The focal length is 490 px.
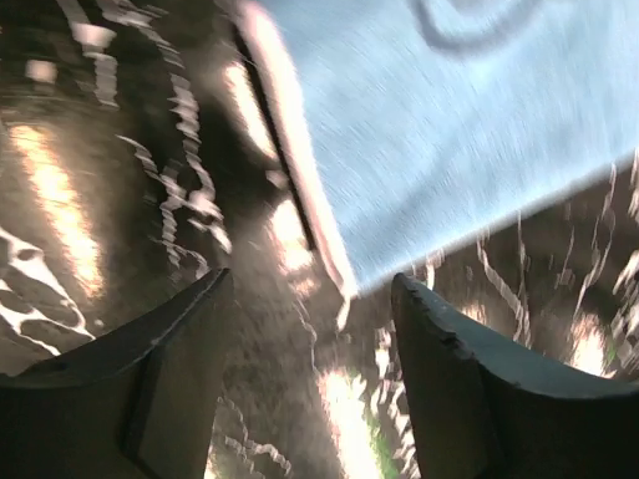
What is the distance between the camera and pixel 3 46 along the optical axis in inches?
6.06

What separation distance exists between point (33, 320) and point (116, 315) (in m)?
0.030

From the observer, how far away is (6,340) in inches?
7.30

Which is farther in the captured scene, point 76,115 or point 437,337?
point 76,115

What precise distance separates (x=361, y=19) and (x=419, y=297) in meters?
0.102

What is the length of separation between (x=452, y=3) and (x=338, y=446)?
21.5cm

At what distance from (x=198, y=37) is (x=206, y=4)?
0.038 ft

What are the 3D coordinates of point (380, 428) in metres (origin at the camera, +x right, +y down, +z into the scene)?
(0.033, 0.101, 0.261)

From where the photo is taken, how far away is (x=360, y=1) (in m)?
0.164

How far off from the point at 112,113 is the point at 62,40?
0.028 m

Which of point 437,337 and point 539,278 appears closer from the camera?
point 437,337

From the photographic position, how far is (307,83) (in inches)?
6.53

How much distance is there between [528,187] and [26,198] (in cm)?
19.9

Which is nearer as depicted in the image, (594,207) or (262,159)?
(262,159)

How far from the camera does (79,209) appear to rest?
17.8 cm

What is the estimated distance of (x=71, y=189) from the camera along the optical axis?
175 millimetres

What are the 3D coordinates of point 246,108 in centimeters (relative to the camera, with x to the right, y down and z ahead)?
(-2.8, -5.0, 18.4)

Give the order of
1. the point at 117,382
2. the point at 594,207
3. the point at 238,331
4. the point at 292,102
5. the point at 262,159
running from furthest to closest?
the point at 594,207 → the point at 238,331 → the point at 262,159 → the point at 292,102 → the point at 117,382

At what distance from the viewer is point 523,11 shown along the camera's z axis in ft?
0.605

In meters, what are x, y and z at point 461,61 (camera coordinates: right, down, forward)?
(0.054, -0.068, 0.183)

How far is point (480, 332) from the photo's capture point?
98 mm

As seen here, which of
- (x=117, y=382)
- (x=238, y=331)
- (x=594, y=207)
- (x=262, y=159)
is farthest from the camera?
(x=594, y=207)

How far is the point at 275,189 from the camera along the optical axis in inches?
7.83
